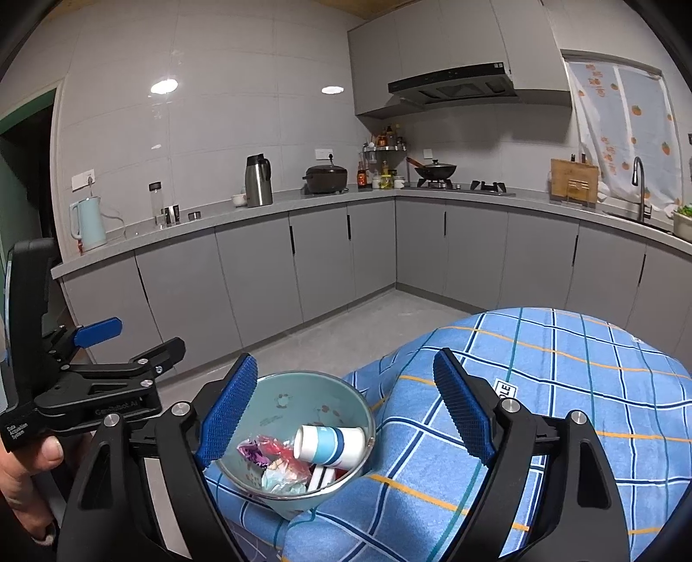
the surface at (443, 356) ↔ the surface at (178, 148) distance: 1.8m
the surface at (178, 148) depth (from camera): 1.3m
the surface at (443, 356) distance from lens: 0.1m
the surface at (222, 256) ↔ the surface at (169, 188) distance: 0.7m
